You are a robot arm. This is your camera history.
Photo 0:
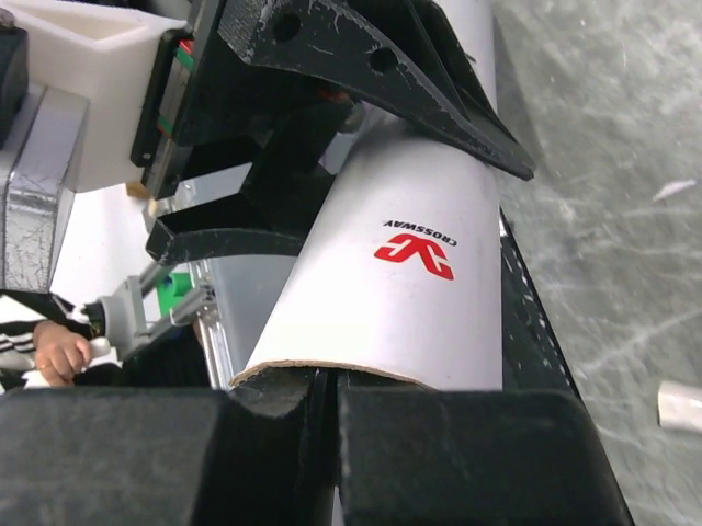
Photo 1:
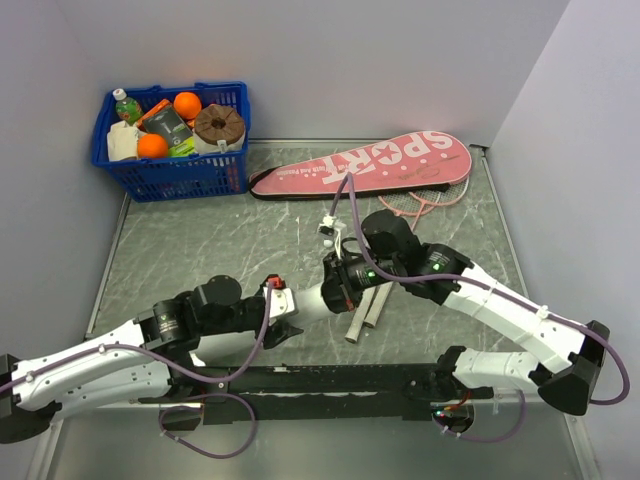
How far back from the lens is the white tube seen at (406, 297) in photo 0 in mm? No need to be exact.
approximately 97 mm
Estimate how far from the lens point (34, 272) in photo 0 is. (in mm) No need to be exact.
approximately 106 mm
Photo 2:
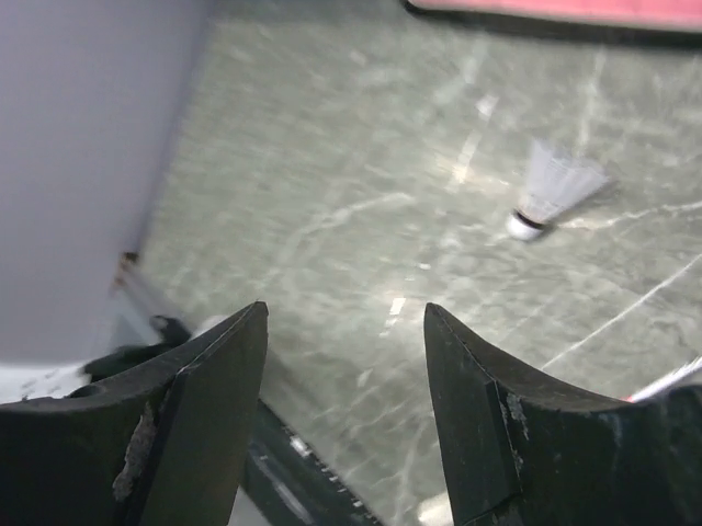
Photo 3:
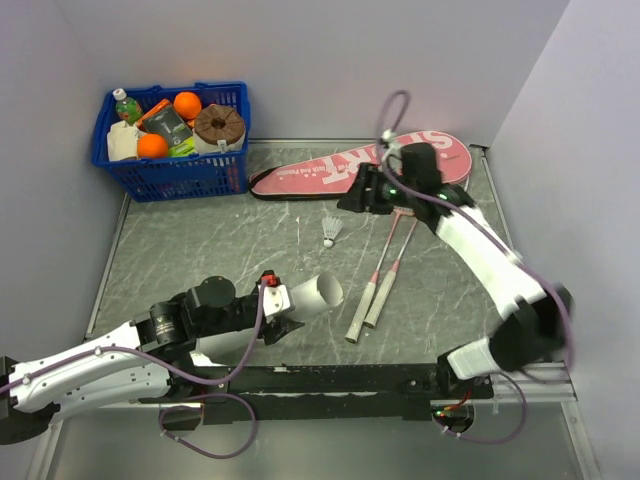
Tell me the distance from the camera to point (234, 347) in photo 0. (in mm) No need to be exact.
approximately 694 mm
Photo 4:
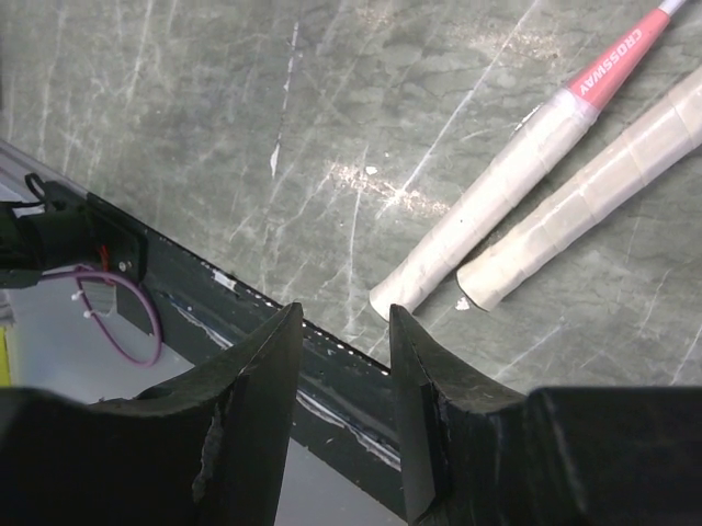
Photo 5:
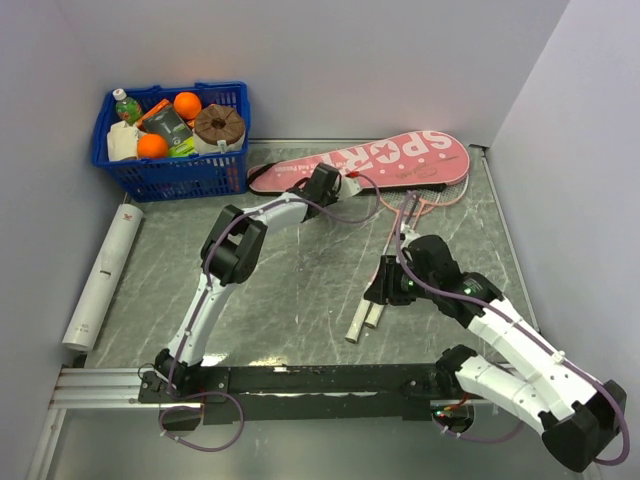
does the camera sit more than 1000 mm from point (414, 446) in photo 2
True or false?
false
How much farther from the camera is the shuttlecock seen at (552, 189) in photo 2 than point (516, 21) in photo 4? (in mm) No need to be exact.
137 mm
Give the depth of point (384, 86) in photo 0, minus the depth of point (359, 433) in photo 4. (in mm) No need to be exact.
-210 mm
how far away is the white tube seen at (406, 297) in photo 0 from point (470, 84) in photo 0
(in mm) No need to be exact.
approximately 114 mm
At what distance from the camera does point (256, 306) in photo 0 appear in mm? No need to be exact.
approximately 654 mm
